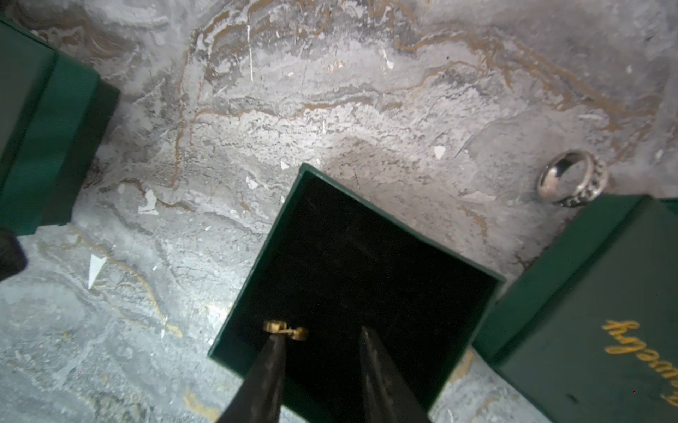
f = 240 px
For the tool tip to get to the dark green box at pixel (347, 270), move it 10 mm to the right, 10 mm up and 29 mm forward.
